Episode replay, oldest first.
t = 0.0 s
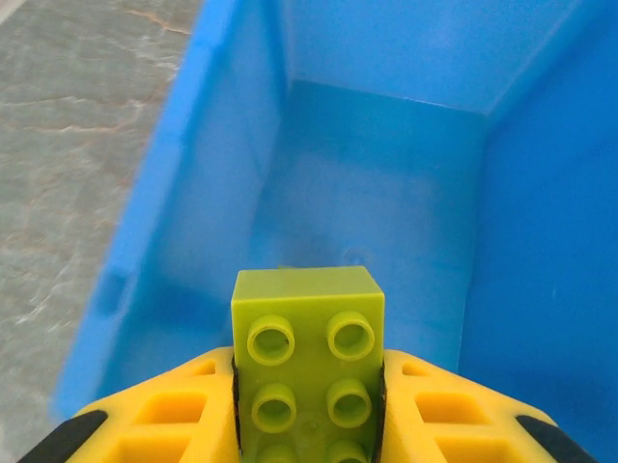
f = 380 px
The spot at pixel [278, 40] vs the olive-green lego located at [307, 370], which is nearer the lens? I'd say the olive-green lego located at [307, 370].
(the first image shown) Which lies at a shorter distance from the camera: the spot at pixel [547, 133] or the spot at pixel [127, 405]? The spot at pixel [127, 405], by the look of it.
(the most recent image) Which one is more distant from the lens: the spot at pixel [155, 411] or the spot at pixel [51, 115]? The spot at pixel [51, 115], by depth.
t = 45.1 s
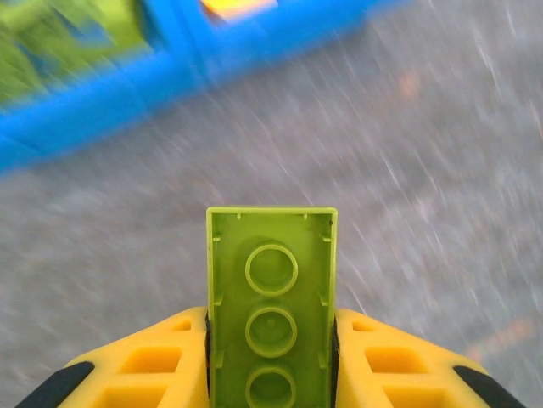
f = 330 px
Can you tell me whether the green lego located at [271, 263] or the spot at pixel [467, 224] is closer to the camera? Closer: the green lego located at [271, 263]
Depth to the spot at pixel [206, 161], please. The camera is 22.5 cm from the spot at pixel [206, 161].
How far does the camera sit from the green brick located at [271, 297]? The green brick located at [271, 297] sits about 8.8 cm away.
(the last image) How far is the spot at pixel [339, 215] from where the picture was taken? It's roughly 21.2 cm from the lens.
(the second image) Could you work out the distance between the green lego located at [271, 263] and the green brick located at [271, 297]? I'd say 0.9 cm.
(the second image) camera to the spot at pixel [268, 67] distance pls About 24.4 cm from the camera.
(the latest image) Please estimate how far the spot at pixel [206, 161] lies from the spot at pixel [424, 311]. Looks like 16.4 cm.
